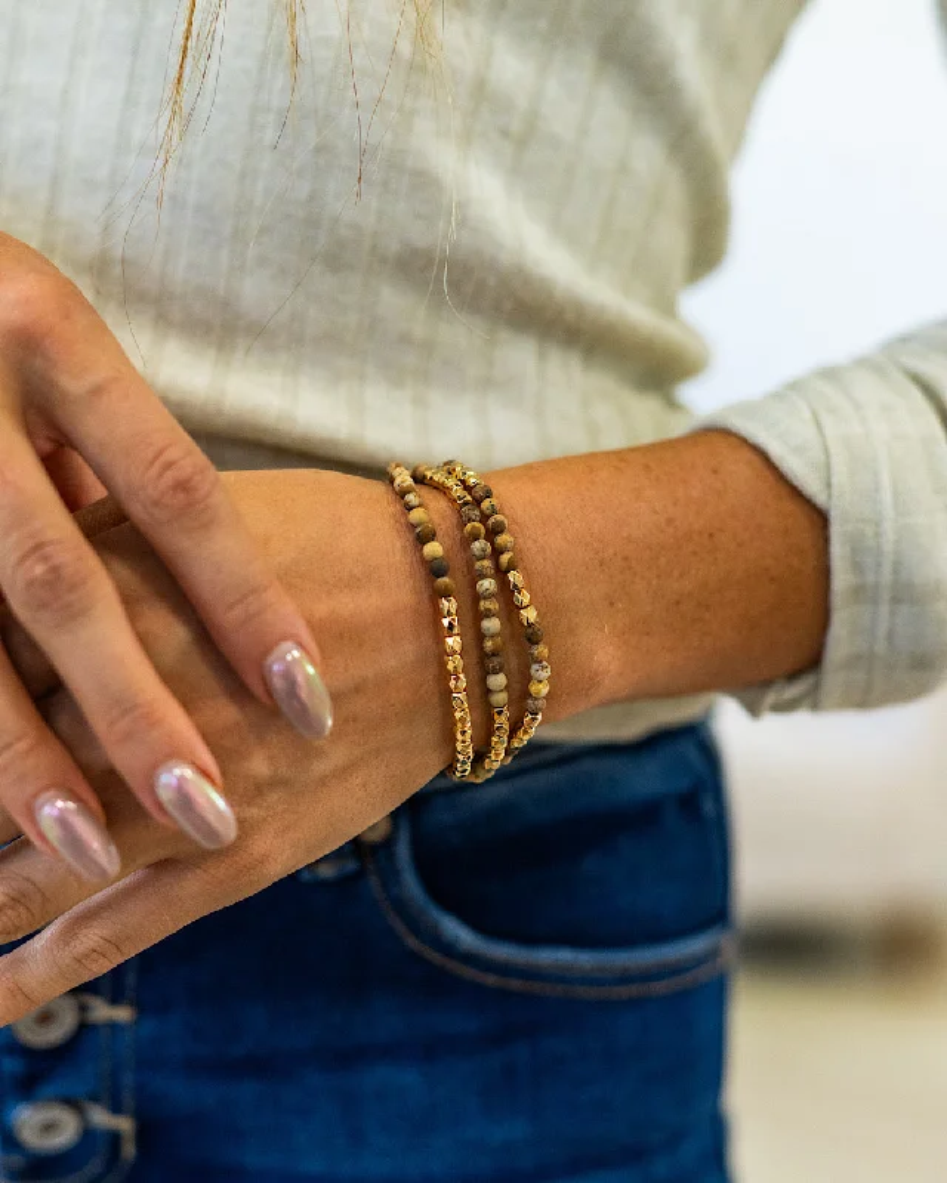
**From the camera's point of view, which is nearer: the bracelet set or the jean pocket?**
That's the bracelet set.

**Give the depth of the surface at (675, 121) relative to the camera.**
The depth is 39.6 cm.

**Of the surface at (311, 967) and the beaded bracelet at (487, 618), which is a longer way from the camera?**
The surface at (311, 967), I'd say.

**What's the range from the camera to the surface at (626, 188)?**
The surface at (626, 188) sits about 39.5 cm away.

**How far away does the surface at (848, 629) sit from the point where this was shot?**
The surface at (848, 629) sits about 37.6 cm away.

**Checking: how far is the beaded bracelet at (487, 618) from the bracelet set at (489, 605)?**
Estimated: 0.3 cm.

